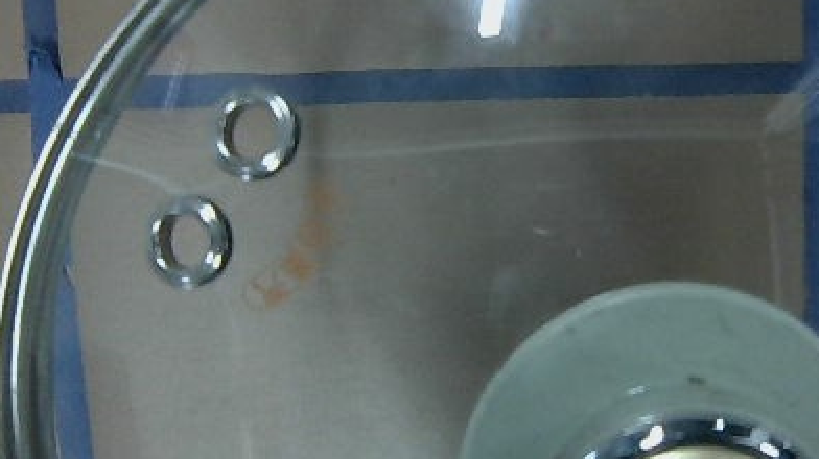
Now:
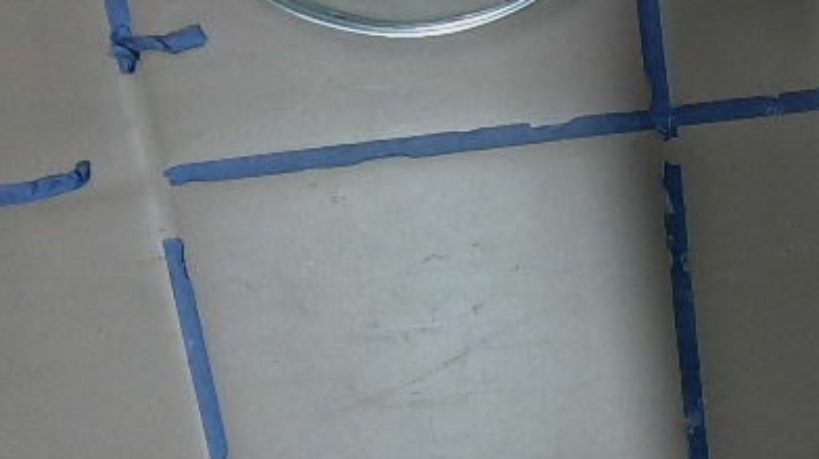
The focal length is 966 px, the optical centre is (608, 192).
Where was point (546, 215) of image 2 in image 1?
out of view
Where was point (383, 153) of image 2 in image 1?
out of view
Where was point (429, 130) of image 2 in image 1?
out of view
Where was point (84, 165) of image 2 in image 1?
out of view
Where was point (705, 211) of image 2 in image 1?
out of view
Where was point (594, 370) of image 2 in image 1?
out of view
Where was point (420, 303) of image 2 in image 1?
out of view
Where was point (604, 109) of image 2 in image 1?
out of view
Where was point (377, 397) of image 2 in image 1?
out of view
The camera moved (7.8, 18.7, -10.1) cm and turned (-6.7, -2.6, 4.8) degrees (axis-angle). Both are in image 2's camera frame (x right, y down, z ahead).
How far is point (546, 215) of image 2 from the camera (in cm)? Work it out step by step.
Same point in image 1: out of view, so can't triangulate
Depth by eye: about 46.4 cm
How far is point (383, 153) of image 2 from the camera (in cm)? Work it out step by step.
Same point in image 1: out of view, so can't triangulate
Depth by eye: about 45.4 cm
